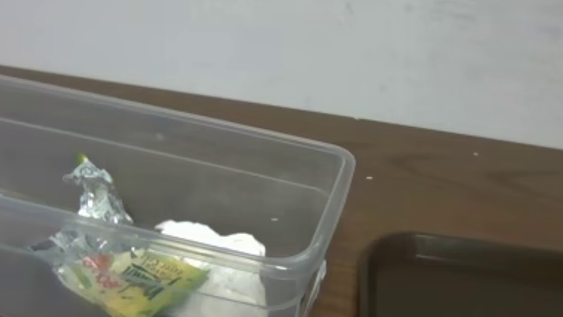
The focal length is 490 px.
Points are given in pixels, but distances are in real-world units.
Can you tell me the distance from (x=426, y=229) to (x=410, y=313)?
0.360 feet

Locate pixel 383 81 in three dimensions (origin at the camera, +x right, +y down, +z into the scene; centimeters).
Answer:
(12.5, -9.4, 58.8)

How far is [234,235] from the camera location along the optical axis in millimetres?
337

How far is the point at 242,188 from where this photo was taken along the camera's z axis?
352 mm

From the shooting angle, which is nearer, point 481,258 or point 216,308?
point 216,308

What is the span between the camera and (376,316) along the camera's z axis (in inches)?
12.43

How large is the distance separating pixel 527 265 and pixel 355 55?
0.317m

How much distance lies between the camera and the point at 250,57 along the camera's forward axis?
604 millimetres

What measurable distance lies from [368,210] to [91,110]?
238mm

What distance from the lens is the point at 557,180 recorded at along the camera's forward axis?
20.11 inches

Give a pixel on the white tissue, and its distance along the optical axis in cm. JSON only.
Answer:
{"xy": [221, 280], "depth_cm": 23.0}

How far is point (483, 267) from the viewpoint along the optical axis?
36.7cm

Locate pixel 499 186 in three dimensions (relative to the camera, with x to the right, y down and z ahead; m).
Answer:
(0.231, 0.029, 0.490)

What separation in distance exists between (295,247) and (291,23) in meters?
0.316

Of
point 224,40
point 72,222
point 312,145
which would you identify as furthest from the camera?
point 224,40

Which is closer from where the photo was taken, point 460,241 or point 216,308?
point 216,308

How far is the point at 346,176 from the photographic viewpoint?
0.961 ft

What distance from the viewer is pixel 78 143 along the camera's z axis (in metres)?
0.376
